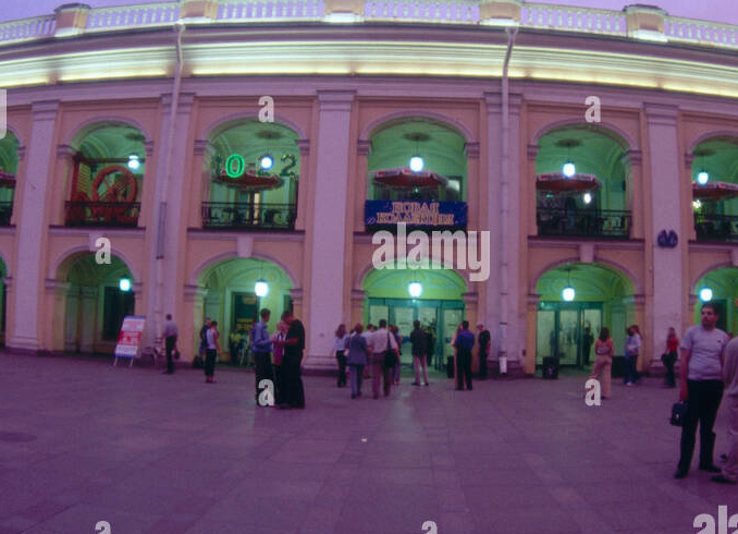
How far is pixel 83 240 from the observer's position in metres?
19.8

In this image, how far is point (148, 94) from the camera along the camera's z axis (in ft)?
65.4

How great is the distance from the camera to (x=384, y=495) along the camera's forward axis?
5.03 meters

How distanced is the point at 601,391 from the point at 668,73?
12127mm

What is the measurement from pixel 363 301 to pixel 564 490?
12.4 meters

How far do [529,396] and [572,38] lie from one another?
12246 mm

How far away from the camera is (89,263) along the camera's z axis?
72.4ft

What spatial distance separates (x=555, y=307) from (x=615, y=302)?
2233mm

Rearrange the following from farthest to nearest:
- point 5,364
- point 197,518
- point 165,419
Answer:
1. point 5,364
2. point 165,419
3. point 197,518

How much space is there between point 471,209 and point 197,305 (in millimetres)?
9821

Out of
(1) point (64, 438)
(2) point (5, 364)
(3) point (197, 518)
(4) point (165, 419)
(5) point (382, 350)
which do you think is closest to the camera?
(3) point (197, 518)

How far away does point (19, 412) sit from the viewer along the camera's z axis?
340 inches

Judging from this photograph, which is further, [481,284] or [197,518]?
[481,284]

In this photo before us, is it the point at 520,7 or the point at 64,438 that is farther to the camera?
the point at 520,7

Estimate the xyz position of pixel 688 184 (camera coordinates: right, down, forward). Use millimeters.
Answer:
(11030, -2808, 17417)

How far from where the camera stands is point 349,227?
691 inches

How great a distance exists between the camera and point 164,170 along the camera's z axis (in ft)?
62.5

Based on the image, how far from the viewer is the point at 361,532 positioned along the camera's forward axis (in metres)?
4.15

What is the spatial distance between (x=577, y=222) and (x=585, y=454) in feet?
46.8

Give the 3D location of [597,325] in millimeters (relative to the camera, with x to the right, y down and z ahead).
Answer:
(9193, 2337, 20338)

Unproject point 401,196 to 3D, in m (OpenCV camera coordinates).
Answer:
(1.39, -2.61, 20.60)

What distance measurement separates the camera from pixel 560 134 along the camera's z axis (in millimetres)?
19193

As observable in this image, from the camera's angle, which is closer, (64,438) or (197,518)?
(197,518)
